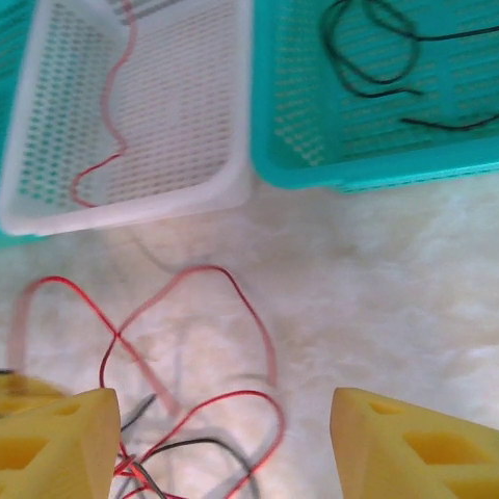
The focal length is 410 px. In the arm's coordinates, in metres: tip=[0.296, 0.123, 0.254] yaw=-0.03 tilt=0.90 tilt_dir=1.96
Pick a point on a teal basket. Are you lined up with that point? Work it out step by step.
Teal basket: at (318, 134)
Where the gripper would land, going straight down: (375, 401)
Gap right in the image: about -0.014 m
Gap up in the image: about 0.216 m
Image right, in the arm's axes = (cos(yaw), sin(yaw)) = (cos(-0.03), sin(-0.03)) = (1.000, -0.030)
Image up, in the arm's axes = (-sin(yaw), cos(yaw)) = (0.030, 1.000)
Move = gap right * image right + gap up * image up = -0.014 * (1.000, -0.030) + 0.216 * (0.030, 1.000) = (-0.008, 0.216) m
Target = tip + move = (0.296, 0.123) + (-0.008, 0.216) = (0.288, 0.339) m
Distance to move = sqrt((-0.008)^2 + 0.216^2) = 0.216 m
Lined up (within 0.02 m)? 0.216 >= 0.02, so no
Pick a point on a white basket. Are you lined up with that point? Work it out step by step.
White basket: at (179, 104)
Where the gripper would land, going straight down: (375, 401)
Gap right in the image: about -0.169 m
Gap up in the image: about 0.317 m
Image right, in the arm's axes = (cos(yaw), sin(yaw)) = (cos(-0.03), sin(-0.03)) = (1.000, -0.030)
Image up, in the arm's axes = (-sin(yaw), cos(yaw)) = (0.030, 1.000)
Move = gap right * image right + gap up * image up = -0.169 * (1.000, -0.030) + 0.317 * (0.030, 1.000) = (-0.159, 0.322) m
Target = tip + move = (0.296, 0.123) + (-0.159, 0.322) = (0.137, 0.445) m
Distance to move = sqrt((-0.159)^2 + 0.322^2) = 0.359 m
Lined up (within 0.02 m)? 0.359 >= 0.02, so no
